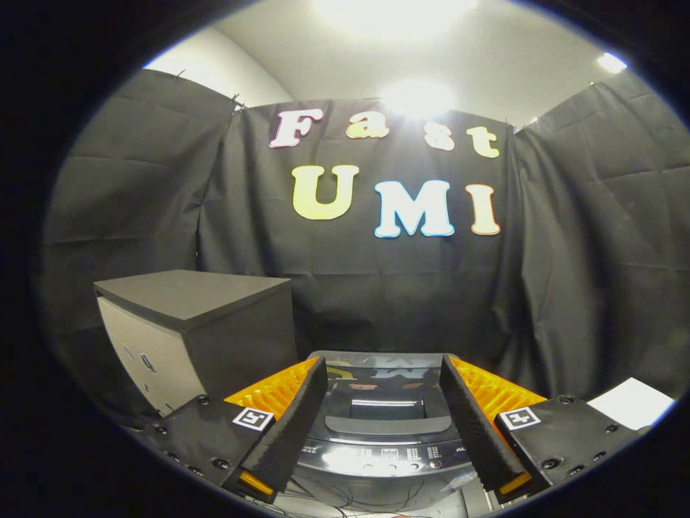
Work out how far the point at (210, 258) is from the camera's viewpoint. A rough figure will do. Say it as you would aloud.
forty inches
distance camera the point at (352, 369)
A rough figure will do. Say it as you would aloud.
eighteen inches
Quick one: depth of the point at (410, 165)? A rough figure will do. Say it as you would aloud.
forty inches
Tell me the distance between the point at (352, 369) and the point at (410, 116). A rough figure will do. Say it as you would aloud.
fifty-four inches
the depth at the point at (426, 334)? A rough figure will do. Say it as you would aloud.
thirty-eight inches
